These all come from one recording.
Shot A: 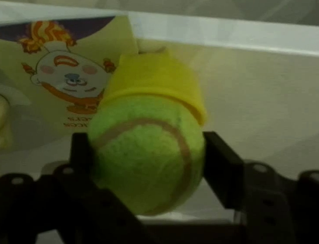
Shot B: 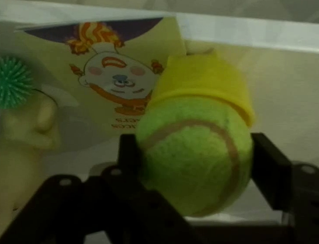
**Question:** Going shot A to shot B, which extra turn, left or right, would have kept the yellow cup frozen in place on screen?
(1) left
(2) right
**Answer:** (2)

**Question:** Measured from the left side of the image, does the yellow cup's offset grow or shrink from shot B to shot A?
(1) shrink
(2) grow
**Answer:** (1)

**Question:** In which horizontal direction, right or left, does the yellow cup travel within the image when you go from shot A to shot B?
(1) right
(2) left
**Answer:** (1)

